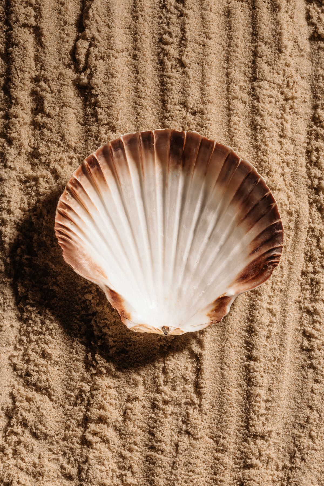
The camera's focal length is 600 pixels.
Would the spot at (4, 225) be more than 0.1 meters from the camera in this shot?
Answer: Yes.
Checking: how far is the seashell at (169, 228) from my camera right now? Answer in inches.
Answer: About 11.5 inches.
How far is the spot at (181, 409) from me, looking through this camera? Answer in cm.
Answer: About 29.3 centimeters.
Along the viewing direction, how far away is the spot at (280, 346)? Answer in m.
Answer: About 0.297 meters.
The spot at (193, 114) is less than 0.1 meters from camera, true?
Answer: No.
